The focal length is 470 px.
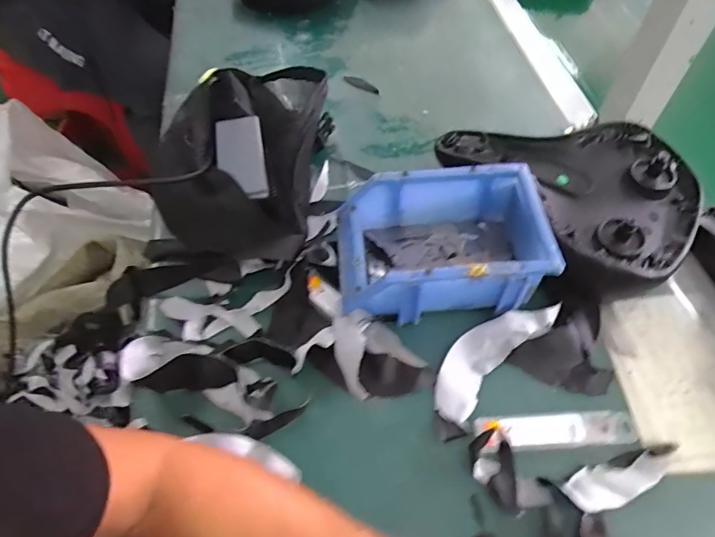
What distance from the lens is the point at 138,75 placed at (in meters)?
1.036

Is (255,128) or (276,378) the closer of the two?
(276,378)

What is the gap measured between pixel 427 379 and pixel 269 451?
5.57 inches

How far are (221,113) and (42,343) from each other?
617 mm

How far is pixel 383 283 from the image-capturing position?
375mm

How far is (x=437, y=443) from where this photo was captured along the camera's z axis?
14.81 inches

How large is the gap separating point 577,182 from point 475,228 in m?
0.104

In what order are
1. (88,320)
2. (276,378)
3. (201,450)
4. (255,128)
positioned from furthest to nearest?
(88,320)
(255,128)
(276,378)
(201,450)

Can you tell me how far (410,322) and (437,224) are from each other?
0.115 meters

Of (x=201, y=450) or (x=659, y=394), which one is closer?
(x=201, y=450)

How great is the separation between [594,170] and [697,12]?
0.481 feet

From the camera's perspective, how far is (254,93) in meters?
0.612

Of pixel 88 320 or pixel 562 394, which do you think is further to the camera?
pixel 88 320

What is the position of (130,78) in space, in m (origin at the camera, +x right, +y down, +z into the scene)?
(-0.502, -0.420, 1.043)

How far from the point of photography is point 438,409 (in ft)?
1.252

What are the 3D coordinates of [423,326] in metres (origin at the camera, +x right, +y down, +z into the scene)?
(0.061, 0.053, 0.432)

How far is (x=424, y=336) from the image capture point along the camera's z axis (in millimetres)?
431

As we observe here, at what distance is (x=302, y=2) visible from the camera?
2.517 feet

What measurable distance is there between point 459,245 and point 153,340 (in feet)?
0.979

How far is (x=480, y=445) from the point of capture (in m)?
0.358

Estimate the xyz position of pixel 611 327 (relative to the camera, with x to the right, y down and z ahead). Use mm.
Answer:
(226, 53, 421)

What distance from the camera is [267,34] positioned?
742 millimetres

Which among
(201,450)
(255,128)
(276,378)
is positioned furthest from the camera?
(255,128)
